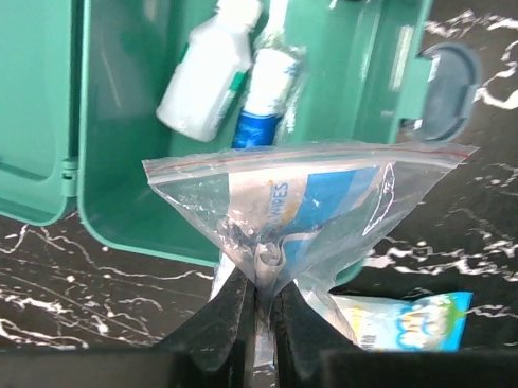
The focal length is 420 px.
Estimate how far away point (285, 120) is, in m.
0.314
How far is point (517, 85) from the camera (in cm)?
29.9
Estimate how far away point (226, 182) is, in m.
0.121
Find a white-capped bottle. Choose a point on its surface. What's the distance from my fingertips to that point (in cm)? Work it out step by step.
Where the fingertips would meet: at (264, 275), depth ≈ 14.9 cm
White-capped bottle: at (210, 73), depth ≈ 27.2 cm
Forward = object depth − fingertip depth = 27.2 − 14.9 = 12.3 cm
Right of the fingertips ≈ -3.7 cm
Down from the fingertips ≈ -11.6 cm
Straight-line distance = √(forward² + right² + down²) = √(12.3² + (-3.7)² + (-11.6)²) = 17.3 cm
